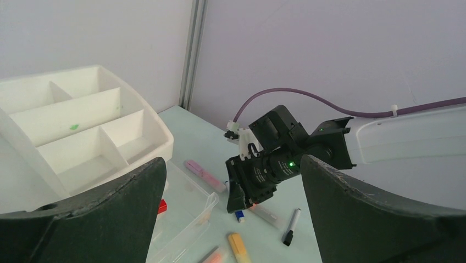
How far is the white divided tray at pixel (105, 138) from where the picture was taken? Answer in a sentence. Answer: I'd say 27.0 cm.
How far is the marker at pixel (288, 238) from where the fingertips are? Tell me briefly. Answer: About 41.1 cm straight-line.
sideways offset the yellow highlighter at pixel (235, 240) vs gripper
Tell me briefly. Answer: Maybe 0.4 cm to the right.
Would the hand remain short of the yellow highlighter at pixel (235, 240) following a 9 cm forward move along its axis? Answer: No.
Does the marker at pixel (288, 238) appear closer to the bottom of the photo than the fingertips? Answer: Yes.
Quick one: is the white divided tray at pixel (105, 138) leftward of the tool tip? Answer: Yes.
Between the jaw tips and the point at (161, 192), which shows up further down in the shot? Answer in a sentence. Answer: In the shot, the point at (161, 192) appears further down.
